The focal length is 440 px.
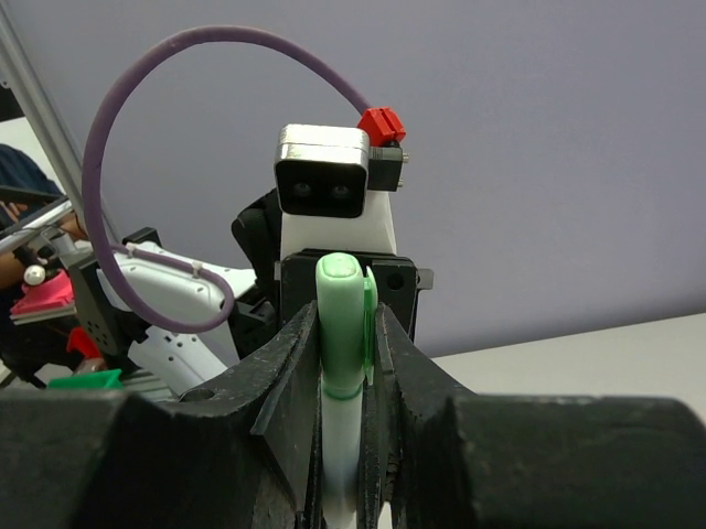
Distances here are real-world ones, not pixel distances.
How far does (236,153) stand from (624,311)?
28.70 inches

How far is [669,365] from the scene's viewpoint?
67.8 centimetres

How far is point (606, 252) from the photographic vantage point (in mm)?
733

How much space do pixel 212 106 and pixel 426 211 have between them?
35.1 centimetres

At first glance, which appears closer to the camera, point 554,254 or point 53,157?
point 53,157

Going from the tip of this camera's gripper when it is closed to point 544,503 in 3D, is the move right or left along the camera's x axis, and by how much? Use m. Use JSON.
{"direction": "right", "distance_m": 0.018}

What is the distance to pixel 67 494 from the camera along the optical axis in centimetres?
2.9

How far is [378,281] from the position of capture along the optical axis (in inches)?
7.79

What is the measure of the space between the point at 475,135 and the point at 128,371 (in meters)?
0.771

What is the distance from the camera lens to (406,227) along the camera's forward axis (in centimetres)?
69.8

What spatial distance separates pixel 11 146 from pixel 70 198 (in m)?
1.274

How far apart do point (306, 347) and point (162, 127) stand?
0.617m

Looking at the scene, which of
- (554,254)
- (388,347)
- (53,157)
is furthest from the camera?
(554,254)

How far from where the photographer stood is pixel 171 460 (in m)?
0.040

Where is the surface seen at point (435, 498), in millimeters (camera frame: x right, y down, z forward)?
(6, 20, 36)

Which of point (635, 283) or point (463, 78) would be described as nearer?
point (463, 78)

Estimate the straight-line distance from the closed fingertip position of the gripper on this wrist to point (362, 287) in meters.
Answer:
0.021

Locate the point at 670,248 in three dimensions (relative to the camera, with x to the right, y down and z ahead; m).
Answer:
(0.528, -0.024, 0.735)

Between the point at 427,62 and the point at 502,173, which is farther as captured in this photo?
the point at 502,173

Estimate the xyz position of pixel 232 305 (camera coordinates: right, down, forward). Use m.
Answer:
(-0.103, 0.035, 0.344)

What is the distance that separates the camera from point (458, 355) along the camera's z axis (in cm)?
78.5

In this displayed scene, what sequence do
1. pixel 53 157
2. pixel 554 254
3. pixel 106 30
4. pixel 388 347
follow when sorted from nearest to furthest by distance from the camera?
1. pixel 388 347
2. pixel 106 30
3. pixel 53 157
4. pixel 554 254

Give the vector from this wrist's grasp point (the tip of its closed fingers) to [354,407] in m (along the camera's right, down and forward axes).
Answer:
(0.003, 0.032, 0.001)

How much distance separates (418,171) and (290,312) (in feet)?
1.647

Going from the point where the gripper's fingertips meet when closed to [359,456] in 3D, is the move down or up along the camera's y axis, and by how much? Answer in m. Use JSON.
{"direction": "down", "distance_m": 0.055}

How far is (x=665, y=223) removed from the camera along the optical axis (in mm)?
712

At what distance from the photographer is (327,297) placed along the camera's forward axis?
13.0 cm
